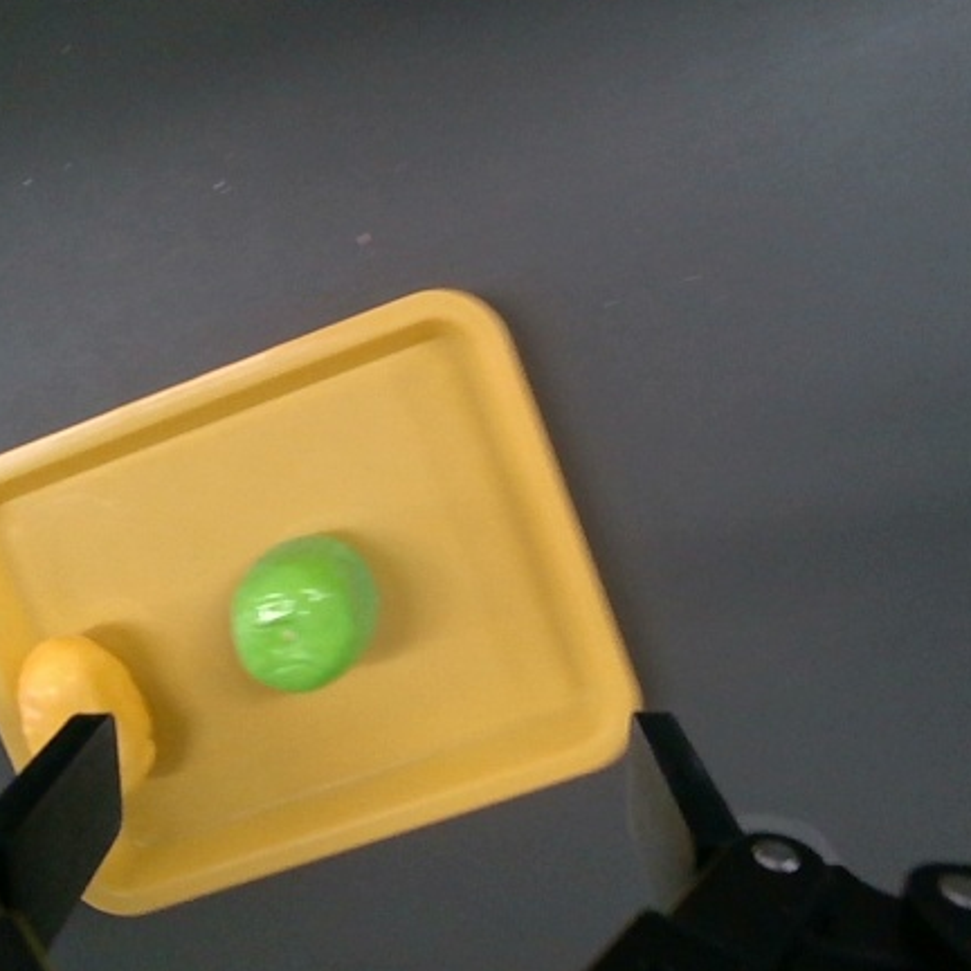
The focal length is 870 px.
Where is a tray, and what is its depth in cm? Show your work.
Position in the image: (380, 432)
Edge pixels: (191, 380), (364, 841)
Span in pixels = √((364 − 191)² + (841 − 380)²) = 492 px
Physical span ≈ 25.6 cm
Depth = focal length × physical span / span in pixels = 870 × 25.6 / 492 = 45.3 cm
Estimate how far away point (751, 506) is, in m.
0.451
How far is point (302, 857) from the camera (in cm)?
45.6
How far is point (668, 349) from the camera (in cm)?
44.5
